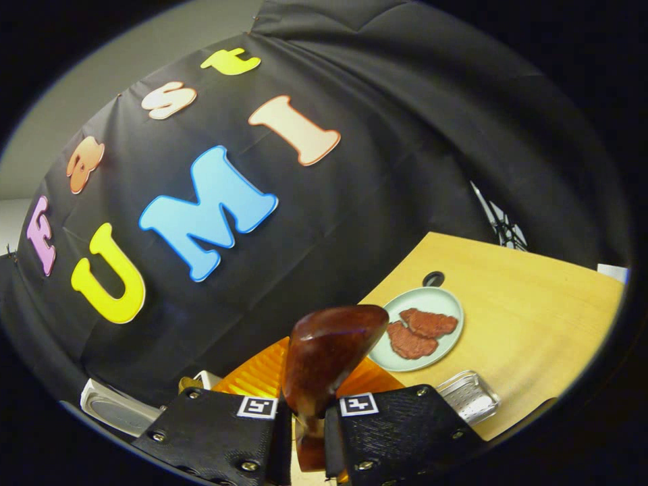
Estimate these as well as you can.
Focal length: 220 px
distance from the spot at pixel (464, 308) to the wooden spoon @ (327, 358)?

39.7cm

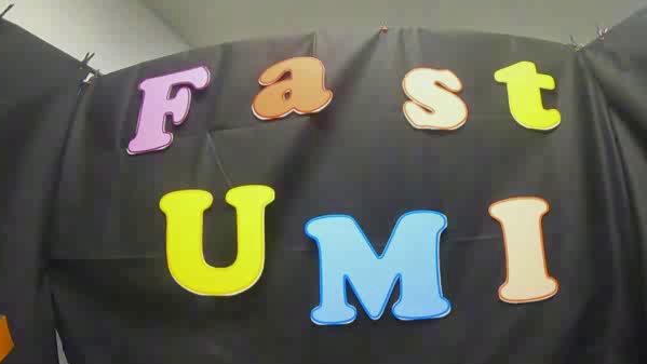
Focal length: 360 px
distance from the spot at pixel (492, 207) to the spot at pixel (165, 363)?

101.7cm

